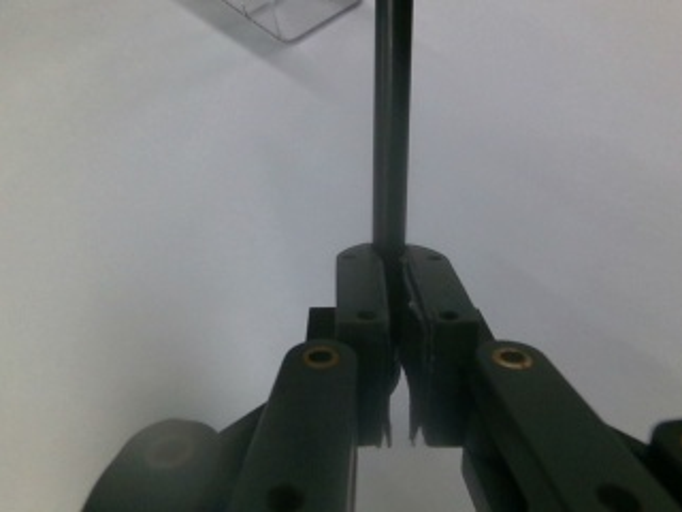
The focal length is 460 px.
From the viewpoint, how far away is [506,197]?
0.607ft

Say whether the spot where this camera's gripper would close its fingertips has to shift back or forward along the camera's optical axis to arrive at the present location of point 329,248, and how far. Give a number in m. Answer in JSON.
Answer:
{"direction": "forward", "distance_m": 0.073}

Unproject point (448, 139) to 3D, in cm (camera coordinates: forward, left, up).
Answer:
(20.5, -4.8, 5.2)

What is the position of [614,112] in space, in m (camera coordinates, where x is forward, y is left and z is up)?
(0.200, -0.120, 0.063)

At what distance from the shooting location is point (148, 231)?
0.664ft

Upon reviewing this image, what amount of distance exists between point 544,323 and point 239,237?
0.121 metres

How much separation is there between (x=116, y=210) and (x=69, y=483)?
0.113m

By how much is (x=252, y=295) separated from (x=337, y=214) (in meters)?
0.048

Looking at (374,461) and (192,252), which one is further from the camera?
(192,252)

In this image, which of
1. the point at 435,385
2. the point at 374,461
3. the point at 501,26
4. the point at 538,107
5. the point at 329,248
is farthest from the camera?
the point at 501,26

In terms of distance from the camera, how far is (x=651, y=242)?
166mm

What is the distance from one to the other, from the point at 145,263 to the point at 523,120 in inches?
6.88

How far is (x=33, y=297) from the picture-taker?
0.193 meters

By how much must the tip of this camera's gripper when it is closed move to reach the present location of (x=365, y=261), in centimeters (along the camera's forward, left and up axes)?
(-2.4, 0.6, 0.5)

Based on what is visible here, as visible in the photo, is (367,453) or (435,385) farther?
(367,453)

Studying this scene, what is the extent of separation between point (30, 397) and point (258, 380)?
0.086 m

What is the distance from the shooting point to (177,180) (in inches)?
8.50

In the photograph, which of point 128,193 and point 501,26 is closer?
point 128,193

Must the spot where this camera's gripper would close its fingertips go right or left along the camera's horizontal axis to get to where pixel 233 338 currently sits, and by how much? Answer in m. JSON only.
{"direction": "left", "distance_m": 0.050}

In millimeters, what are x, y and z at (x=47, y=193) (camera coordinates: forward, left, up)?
(223, 141, 30)

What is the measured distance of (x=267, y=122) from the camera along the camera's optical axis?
0.745 feet

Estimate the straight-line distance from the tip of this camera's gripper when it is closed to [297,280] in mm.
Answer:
72

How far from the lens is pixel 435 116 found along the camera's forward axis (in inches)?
8.40

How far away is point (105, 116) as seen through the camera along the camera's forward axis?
0.812 feet

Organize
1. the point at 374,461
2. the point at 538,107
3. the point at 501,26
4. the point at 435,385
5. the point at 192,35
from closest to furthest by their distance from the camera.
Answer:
1. the point at 435,385
2. the point at 374,461
3. the point at 538,107
4. the point at 501,26
5. the point at 192,35

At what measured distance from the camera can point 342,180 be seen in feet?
0.662
